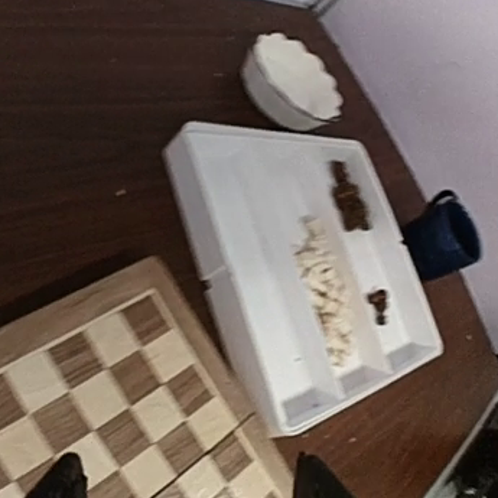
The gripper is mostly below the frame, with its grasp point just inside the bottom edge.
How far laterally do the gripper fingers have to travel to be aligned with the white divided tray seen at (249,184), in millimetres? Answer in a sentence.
The left/right gap between the gripper fingers and the white divided tray seen at (249,184) measures 57 millimetres right.
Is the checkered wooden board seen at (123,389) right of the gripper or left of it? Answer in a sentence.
The checkered wooden board seen at (123,389) lies to the gripper's left.
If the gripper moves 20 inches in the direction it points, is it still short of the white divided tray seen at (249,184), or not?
no
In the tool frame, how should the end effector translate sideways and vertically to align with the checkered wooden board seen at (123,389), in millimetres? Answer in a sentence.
To center the checkered wooden board seen at (123,389) on the tool axis, the gripper moves 44 millimetres left and 138 millimetres down.
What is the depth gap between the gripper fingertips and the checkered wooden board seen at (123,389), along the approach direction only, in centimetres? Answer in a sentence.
Along the gripper's pointing direction, the checkered wooden board seen at (123,389) lies ahead of the fingertips by 17.2 centimetres.
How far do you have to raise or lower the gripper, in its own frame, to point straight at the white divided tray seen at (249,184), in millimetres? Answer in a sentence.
The TCP, moving up or down in the gripper's own frame to center on the white divided tray seen at (249,184), needs to go 72 millimetres down.
